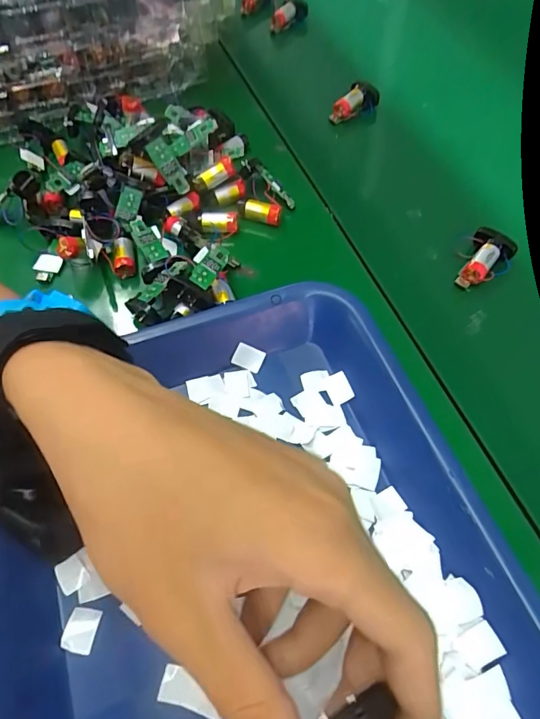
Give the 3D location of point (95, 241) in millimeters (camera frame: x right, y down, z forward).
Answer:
(-129, -87, 343)

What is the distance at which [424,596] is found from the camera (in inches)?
9.46

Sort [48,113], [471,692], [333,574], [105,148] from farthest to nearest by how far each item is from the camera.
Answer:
[48,113] → [105,148] → [471,692] → [333,574]

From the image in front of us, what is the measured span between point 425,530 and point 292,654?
0.119 meters

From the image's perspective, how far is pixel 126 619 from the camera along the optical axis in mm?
239

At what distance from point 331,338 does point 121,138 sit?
23.3 centimetres

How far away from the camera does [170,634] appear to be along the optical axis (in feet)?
0.436

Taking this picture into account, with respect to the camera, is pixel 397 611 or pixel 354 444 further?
pixel 354 444

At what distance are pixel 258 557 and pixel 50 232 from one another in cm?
33.4

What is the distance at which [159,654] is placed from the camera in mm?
230

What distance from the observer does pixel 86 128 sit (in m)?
0.413

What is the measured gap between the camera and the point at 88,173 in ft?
1.214

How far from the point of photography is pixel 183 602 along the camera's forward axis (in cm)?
13.2

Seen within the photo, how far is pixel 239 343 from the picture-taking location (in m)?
0.308

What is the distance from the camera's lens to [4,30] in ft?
1.203

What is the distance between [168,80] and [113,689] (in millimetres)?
494

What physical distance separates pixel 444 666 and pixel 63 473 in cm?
20.2

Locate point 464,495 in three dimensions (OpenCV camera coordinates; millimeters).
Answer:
(101, 71, 242)

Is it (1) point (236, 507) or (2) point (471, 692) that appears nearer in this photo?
(1) point (236, 507)

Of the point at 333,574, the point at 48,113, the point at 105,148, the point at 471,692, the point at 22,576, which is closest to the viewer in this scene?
the point at 333,574

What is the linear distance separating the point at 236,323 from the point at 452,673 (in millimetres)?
222

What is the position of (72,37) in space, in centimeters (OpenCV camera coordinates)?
(-16.6, -27.1, 39.0)
